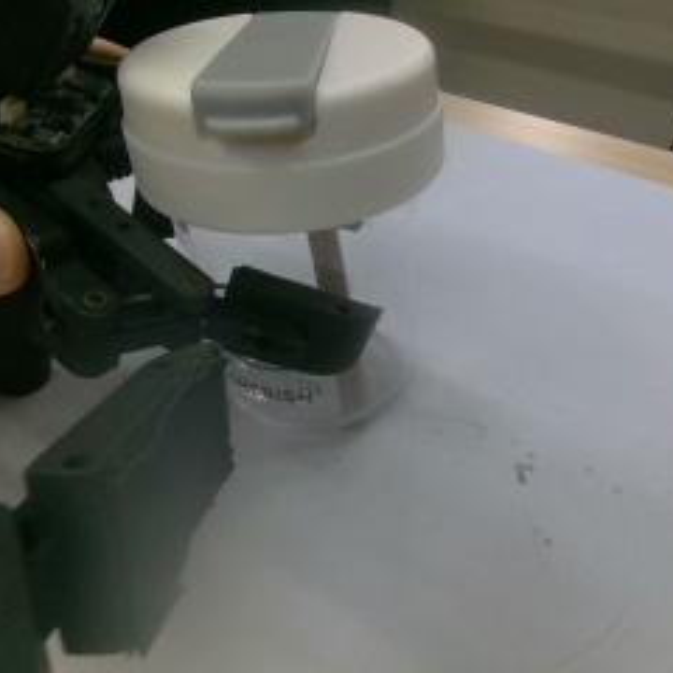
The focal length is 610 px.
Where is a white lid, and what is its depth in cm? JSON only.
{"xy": [253, 169], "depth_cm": 12.9}
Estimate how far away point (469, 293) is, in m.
0.267
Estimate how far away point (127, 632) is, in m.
0.069
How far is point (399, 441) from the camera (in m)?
0.203
